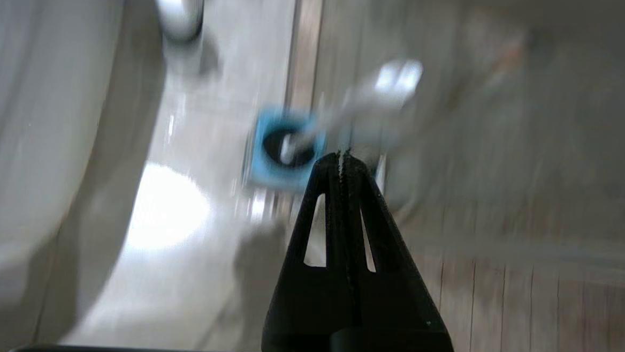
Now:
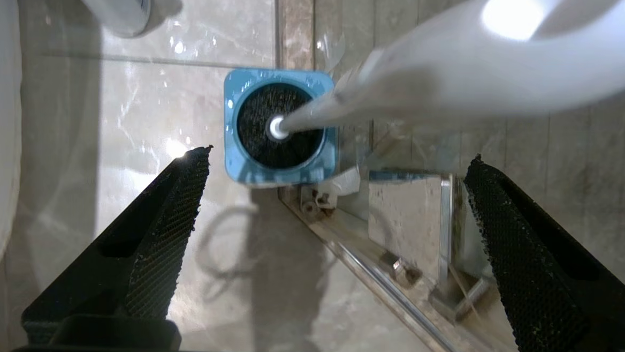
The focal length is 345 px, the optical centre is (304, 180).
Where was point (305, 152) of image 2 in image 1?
[303, 160]
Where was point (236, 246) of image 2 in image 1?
[236, 240]
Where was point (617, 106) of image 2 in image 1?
[526, 177]
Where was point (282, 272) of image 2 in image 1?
[268, 267]
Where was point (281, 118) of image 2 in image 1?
[290, 137]
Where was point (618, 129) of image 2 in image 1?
[528, 193]
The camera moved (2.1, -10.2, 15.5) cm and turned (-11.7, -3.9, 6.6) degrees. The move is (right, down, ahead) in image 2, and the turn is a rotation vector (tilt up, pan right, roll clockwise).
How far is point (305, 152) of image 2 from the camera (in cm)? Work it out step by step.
Match in image 1: (303, 160)
Lens distortion: small
With the camera's turn undone = (303, 160) rotated by (11.7, 3.9, -6.6) degrees = (320, 86)
Parallax in y = 86 - 152 = -66 px
Pixels from centre = 86 - 180 = -94 px
Depth = (focal length * move down - pixels from centre * move ahead) / parallax = (345 * (-10.2) - (-94) * 15.5) / (-66) = (-3519 - (-1457)) / (-66) = -2062 / (-66) = 31.2 cm
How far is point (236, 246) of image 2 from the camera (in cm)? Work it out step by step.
Match in image 1: (236, 240)
Lens distortion: small
With the camera's turn undone = (236, 240) rotated by (11.7, 3.9, -6.6) degrees = (264, 175)
Parallax in y = 175 - 246 = -71 px
Pixels from centre = 175 - 180 = -5 px
Depth = (focal length * move down - pixels from centre * move ahead) / parallax = (345 * (-10.2) - (-5) * 15.5) / (-71) = (-3519 - (-77.5)) / (-71) = -3441.5 / (-71) = 48.5 cm
